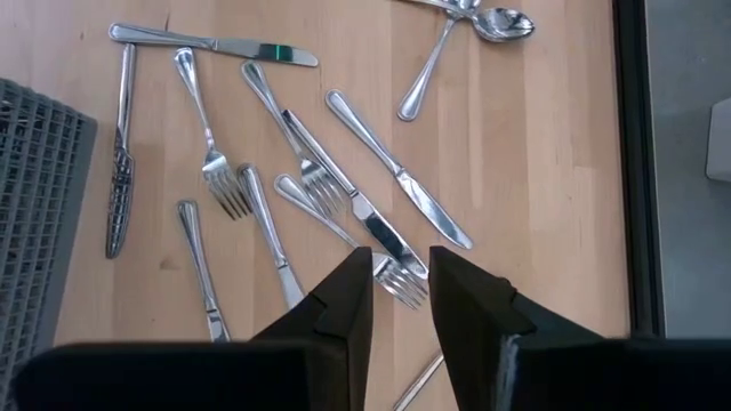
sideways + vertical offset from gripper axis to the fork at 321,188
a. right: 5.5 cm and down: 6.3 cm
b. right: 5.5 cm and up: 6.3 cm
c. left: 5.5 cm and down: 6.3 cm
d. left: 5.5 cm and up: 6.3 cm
c
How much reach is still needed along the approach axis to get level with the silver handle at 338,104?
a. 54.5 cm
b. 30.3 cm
b
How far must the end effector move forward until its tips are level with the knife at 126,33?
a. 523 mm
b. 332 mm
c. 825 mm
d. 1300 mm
b
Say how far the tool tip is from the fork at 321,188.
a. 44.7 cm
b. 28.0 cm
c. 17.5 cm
b
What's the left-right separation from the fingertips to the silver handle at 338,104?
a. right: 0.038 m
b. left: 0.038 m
b
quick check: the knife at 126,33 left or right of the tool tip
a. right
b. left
b
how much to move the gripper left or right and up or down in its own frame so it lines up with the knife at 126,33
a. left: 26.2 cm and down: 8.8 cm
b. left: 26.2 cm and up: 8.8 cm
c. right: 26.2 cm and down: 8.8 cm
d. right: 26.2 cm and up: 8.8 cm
b
